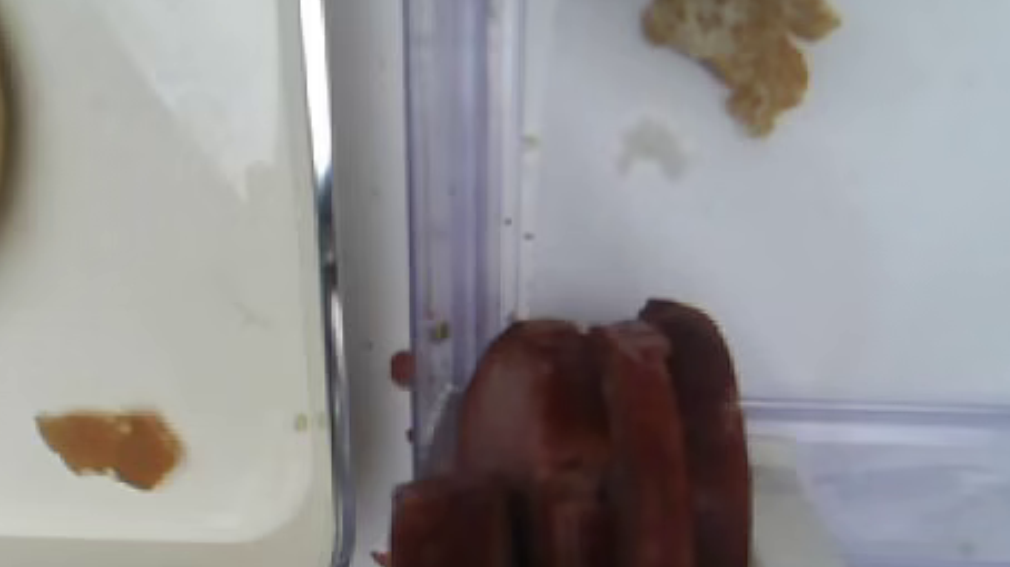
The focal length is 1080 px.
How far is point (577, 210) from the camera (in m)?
0.175
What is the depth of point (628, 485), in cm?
13.0
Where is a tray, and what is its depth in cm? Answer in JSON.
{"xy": [152, 270], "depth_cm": 18.3}
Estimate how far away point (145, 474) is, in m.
0.200
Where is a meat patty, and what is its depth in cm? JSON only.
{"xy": [699, 363], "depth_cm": 13.8}
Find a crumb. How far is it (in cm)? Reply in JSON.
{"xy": [132, 448], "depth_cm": 19.8}
